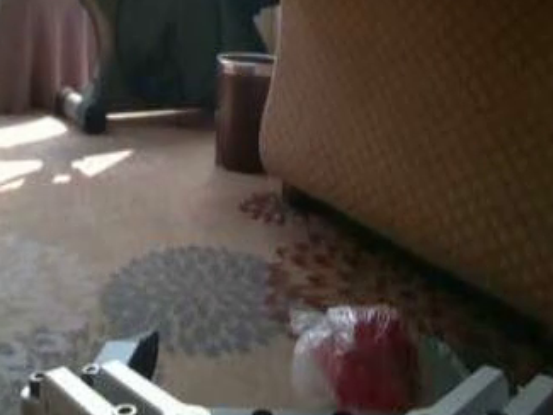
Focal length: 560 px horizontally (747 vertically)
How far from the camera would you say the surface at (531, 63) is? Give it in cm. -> About 90 cm from the camera.
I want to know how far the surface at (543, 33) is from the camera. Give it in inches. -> It's about 35 in away.
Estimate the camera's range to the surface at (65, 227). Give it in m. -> Approximately 1.25 m.
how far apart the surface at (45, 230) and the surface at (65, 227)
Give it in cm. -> The distance is about 4 cm.
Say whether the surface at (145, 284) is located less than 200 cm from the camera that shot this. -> yes
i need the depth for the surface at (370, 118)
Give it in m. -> It's 1.18 m away.
